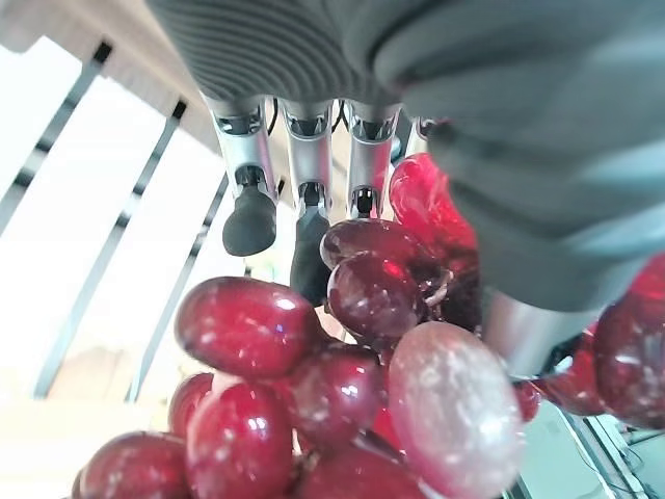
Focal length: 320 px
How far away does the point at (447, 304) sit from the point where this was shot?
(A) 7.3 in (B) 3.5 in

B

Depth estimate for the point at (519, 454), please.
(A) 0.8 in (B) 1.4 in (C) 2.5 in

C

How much farther into the scene does the point at (453, 211) lie than the point at (526, 281)?
(A) 1.5 in (B) 3.1 in (C) 6.2 in

A

Taking 5 in as the threshold, is the point at (330, 458) beyond it from the camera?
(A) No (B) Yes

A

distance camera the point at (124, 461)
(A) 1.7 in (B) 3.7 in (C) 2.5 in

C

Compute the depth of the point at (396, 172) in camera coordinates.
(A) 8.0 in (B) 4.8 in

B

How far would I have to move to get from the point at (396, 172) to the point at (453, 211) in a straight line?
(A) 4.0 in (B) 2.3 in (C) 1.3 in (D) 0.8 in

C

